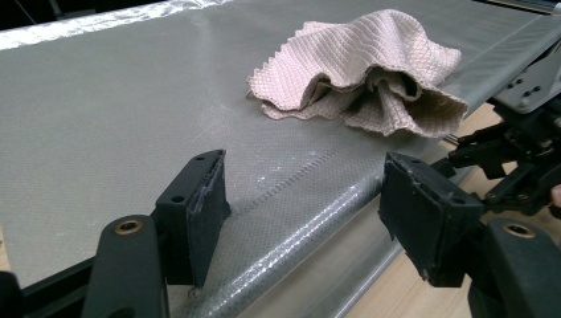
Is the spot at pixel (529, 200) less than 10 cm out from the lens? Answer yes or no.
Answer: No
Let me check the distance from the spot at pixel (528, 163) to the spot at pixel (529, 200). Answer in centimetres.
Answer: 3.7 cm or so.
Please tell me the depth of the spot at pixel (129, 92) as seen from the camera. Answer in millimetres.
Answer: Around 222 mm.
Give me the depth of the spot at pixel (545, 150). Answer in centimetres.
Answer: 25.0 cm from the camera.
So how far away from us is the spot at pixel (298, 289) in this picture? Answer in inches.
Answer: About 10.6 in from the camera.
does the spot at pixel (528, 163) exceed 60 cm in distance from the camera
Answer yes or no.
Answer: No
